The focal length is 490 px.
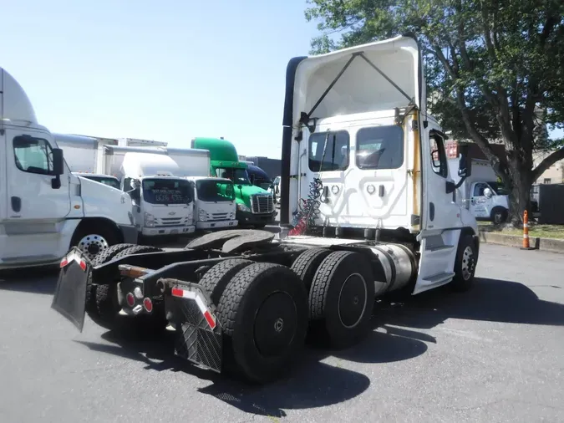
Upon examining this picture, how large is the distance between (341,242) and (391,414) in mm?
2875

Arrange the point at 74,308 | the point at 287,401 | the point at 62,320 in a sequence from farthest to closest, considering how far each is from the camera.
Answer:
the point at 62,320
the point at 74,308
the point at 287,401

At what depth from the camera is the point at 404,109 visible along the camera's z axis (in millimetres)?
6535

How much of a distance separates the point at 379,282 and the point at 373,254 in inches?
13.9

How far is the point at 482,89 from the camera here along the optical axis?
15.8 meters

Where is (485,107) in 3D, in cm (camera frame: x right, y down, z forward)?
(792, -406, 1922)

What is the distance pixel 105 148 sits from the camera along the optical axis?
16.0 m

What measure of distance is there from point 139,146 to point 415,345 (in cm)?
1462

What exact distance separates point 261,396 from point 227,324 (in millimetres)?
638

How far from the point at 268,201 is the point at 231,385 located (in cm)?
1429

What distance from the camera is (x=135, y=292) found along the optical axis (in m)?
4.39

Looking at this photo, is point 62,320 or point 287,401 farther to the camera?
point 62,320

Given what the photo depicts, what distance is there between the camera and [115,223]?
9.23 metres

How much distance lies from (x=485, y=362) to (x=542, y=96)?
15241 millimetres

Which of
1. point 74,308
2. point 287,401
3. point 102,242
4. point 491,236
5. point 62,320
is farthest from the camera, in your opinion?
point 491,236

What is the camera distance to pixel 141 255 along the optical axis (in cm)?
498

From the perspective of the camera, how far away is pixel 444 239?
7.14m

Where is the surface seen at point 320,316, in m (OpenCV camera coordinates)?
(0.37, 1.01, 4.73)

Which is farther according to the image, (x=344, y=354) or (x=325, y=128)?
(x=325, y=128)

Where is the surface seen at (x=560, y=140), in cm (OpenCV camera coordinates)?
(1125, -286, 1994)

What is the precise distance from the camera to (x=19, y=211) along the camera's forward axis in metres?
8.02

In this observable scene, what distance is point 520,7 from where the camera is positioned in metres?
14.5

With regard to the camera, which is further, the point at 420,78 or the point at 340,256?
the point at 420,78
